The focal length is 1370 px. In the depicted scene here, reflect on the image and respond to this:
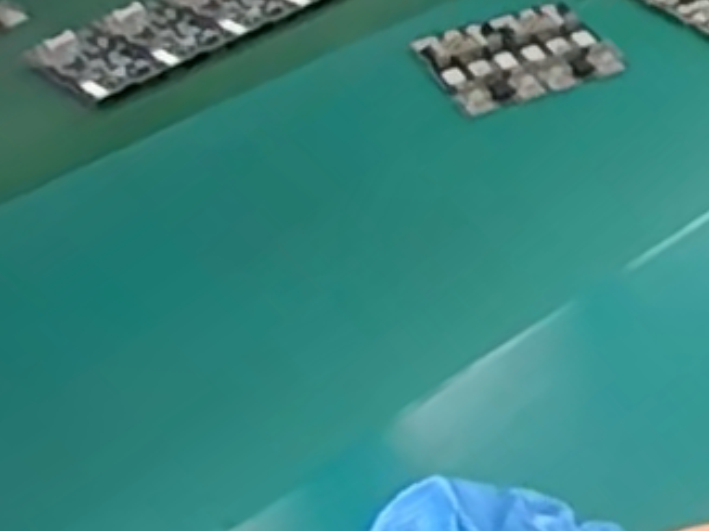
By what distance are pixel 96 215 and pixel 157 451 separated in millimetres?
147

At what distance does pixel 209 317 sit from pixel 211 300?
0.012 meters

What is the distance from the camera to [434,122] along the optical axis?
852 millimetres

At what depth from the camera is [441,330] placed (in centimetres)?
85.3

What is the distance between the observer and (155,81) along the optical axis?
94.6 cm

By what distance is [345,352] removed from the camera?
846mm

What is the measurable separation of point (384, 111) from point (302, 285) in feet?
0.402

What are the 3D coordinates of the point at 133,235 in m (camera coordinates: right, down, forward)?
(-0.130, -0.018, 0.825)

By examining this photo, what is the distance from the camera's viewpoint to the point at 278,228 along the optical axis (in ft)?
2.721

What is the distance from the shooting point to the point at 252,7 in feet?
3.294

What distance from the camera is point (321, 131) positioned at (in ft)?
2.815

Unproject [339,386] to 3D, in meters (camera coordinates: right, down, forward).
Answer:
(-0.009, 0.074, 0.845)

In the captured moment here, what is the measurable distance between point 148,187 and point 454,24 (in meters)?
0.243

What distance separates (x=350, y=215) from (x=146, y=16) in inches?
10.94

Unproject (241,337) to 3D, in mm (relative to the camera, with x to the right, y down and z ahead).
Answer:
(-67, 43, 838)

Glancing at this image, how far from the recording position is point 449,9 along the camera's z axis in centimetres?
95.0

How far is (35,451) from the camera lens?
83.5 centimetres

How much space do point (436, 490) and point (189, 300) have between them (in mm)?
395
